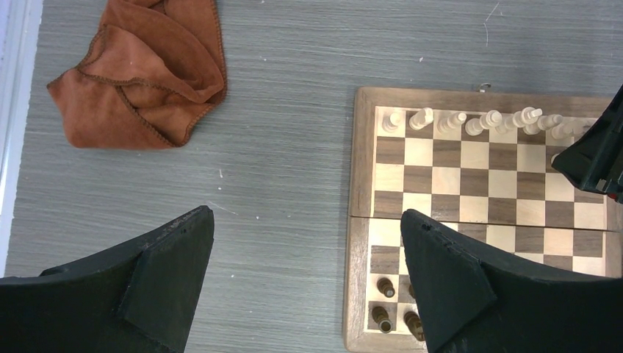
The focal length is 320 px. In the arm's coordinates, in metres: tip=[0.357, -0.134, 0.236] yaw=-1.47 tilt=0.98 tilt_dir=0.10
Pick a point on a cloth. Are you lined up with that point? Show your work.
Cloth: at (145, 84)
Where the gripper would land if lowered vertically: (308, 215)
Error right in the picture ≈ -0.157 m
Error up in the picture ≈ 0.126 m
Picture right, in the arm's axes = (cos(yaw), sin(yaw)) = (cos(-1.47), sin(-1.47)) = (0.101, -0.995)
Picture up, in the arm's axes = (-sin(yaw), cos(yaw)) = (0.995, 0.101)
Move = error right × picture right + error up × picture up = -0.157 × (0.101, -0.995) + 0.126 × (0.995, 0.101) = (0.110, 0.169) m
Goal = tip + move = (0.357, -0.134) + (0.110, 0.169) = (0.467, 0.035) m
Length of the move = √(0.110² + 0.169²) = 0.202 m
Lined up (within 0.02 m)? 0.202 ≥ 0.02, so no
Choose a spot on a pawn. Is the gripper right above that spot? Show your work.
Pawn: at (422, 118)
Where the gripper would land if lowered vertically: (308, 215)
Error right in the picture ≈ 0.114 m
Error up in the picture ≈ 0.096 m
Picture right, in the arm's axes = (cos(yaw), sin(yaw)) = (cos(-1.47), sin(-1.47)) = (0.101, -0.995)
Picture up, in the arm's axes = (-sin(yaw), cos(yaw)) = (0.995, 0.101)
Move = error right × picture right + error up × picture up = 0.114 × (0.101, -0.995) + 0.096 × (0.995, 0.101) = (0.107, -0.104) m
Goal = tip + move = (0.357, -0.134) + (0.107, -0.104) = (0.464, -0.238) m
Length of the move = √(0.107² + (-0.104)²) = 0.149 m
Lined up (within 0.02 m)? 0.149 ≥ 0.02, so no
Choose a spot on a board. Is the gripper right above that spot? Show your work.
Board: at (479, 180)
Where the gripper would land if lowered vertically: (308, 215)
Error right in the picture ≈ 0.186 m
Error up in the picture ≈ 0.037 m
Picture right, in the arm's axes = (cos(yaw), sin(yaw)) = (cos(-1.47), sin(-1.47)) = (0.101, -0.995)
Picture up, in the arm's axes = (-sin(yaw), cos(yaw)) = (0.995, 0.101)
Move = error right × picture right + error up × picture up = 0.186 × (0.101, -0.995) + 0.037 × (0.995, 0.101) = (0.056, -0.181) m
Goal = tip + move = (0.357, -0.134) + (0.056, -0.181) = (0.413, -0.315) m
Length of the move = √(0.056² + (-0.181)²) = 0.189 m
Lined up (within 0.02 m)? 0.189 ≥ 0.02, so no
